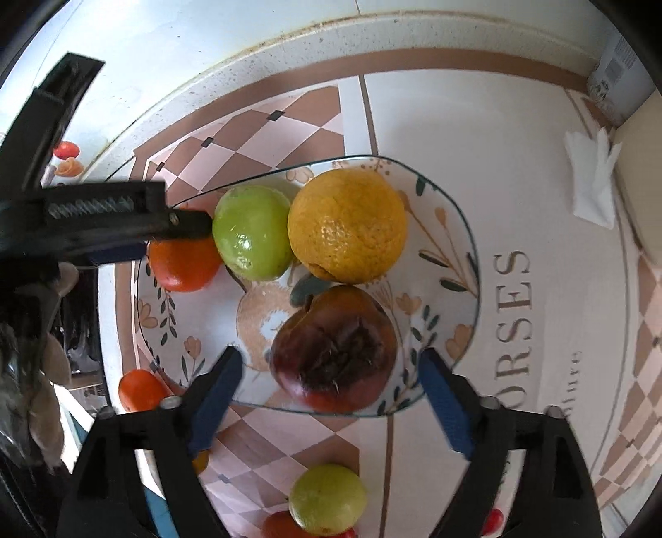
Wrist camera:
Cropping away the lower part of the picture bit by bit, which of the yellow citrus or the dark red persimmon is the last to remain?
A. the yellow citrus
B. the dark red persimmon
A
Using the usual image convention with the origin at the top-left corner, which has a smaller row index: the dark red persimmon or the green apple?
A. the dark red persimmon
B. the green apple
B
